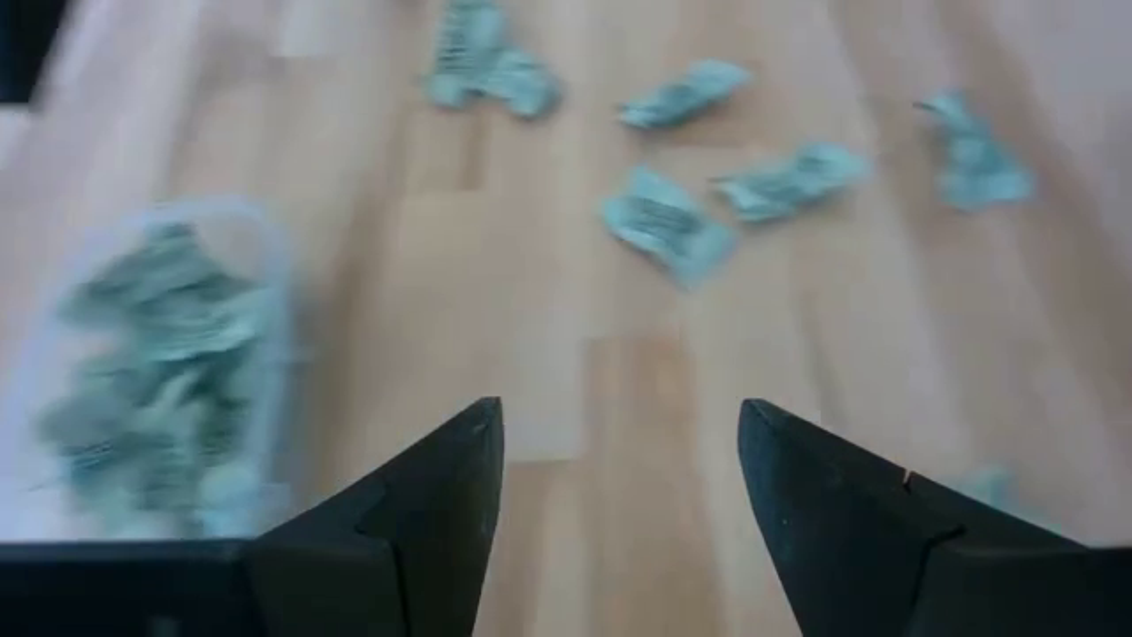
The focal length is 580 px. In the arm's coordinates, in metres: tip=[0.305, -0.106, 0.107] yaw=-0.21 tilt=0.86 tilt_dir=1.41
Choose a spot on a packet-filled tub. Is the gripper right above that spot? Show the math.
Packet-filled tub: at (230, 483)
Where the gripper would land: (620, 521)
Gap right in the image ~ -0.126 m
Gap up in the image ~ 0.008 m
Image right, in the arm's axes = (cos(yaw), sin(yaw)) = (cos(-0.21), sin(-0.21)) = (0.978, -0.208)
Image up, in the arm's axes = (-sin(yaw), cos(yaw)) = (0.208, 0.978)
Move = gap right * image right + gap up * image up = -0.126 * (0.978, -0.208) + 0.008 * (0.208, 0.978) = (-0.122, 0.034) m
New position = tip + move = (0.305, -0.106) + (-0.122, 0.034) = (0.183, -0.072) m
Distance to move = sqrt((-0.122)**2 + 0.034**2) = 0.127 m
Lined up (within 0.02 m)? 0.127 >= 0.02, so no
